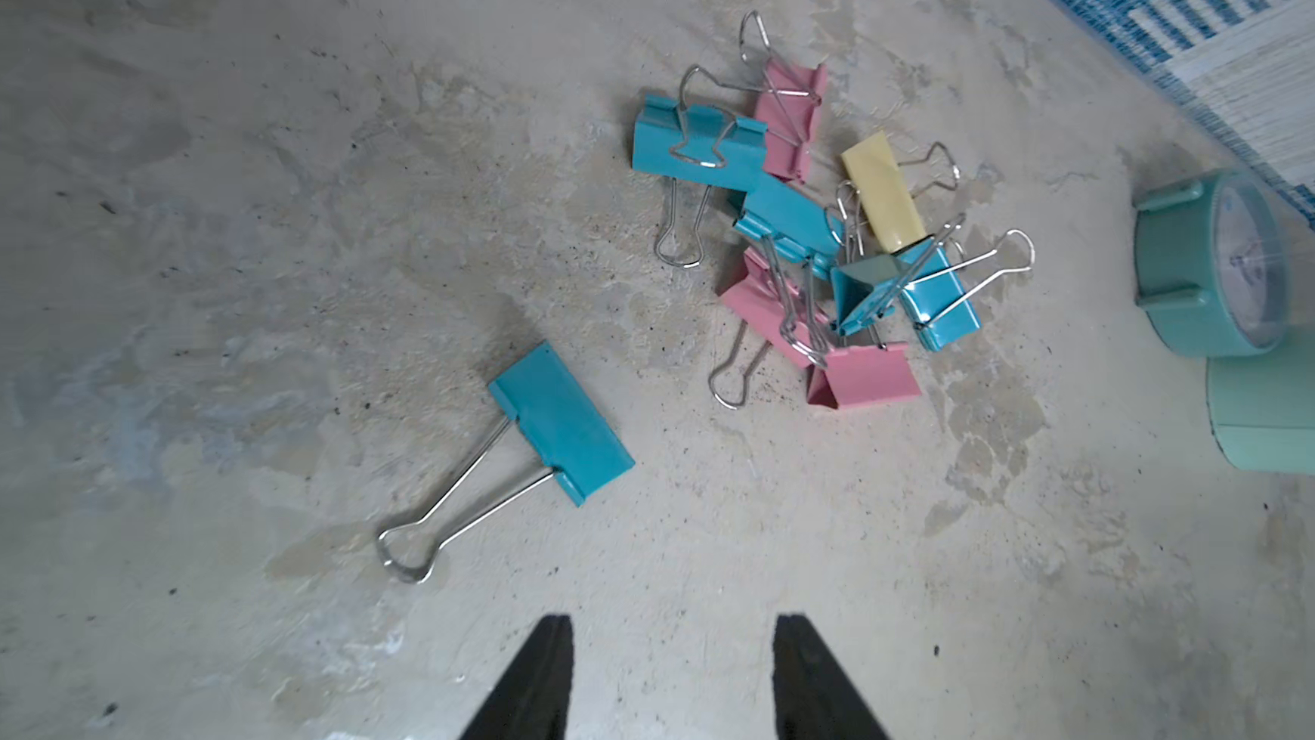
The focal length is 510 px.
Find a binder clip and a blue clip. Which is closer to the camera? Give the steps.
Binder clip: at (537, 392), depth ≈ 17.3 cm
Blue clip: at (784, 216), depth ≈ 21.3 cm
Compare the depths: 17.3 < 21.3
Closer: binder clip
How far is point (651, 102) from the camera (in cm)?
20.1
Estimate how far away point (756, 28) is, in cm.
23.9
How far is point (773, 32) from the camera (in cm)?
24.3
